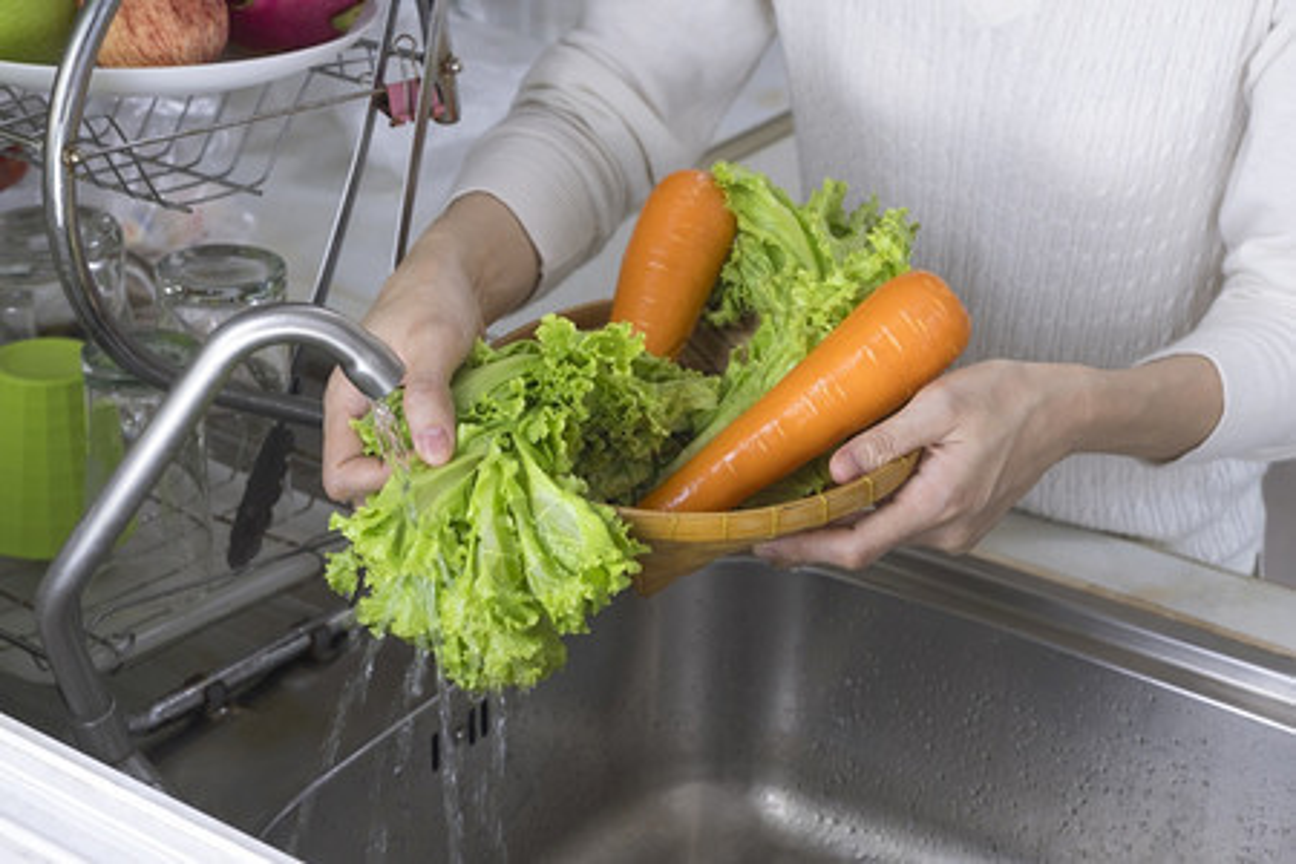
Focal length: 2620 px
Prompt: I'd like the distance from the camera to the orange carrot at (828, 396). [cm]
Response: 129.3 cm

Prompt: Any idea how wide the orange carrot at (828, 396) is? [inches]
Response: 1.7 in

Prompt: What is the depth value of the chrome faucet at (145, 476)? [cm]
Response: 116.1 cm

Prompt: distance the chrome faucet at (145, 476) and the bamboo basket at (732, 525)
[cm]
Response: 26.6 cm

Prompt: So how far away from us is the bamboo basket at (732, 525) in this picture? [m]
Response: 1.201 m

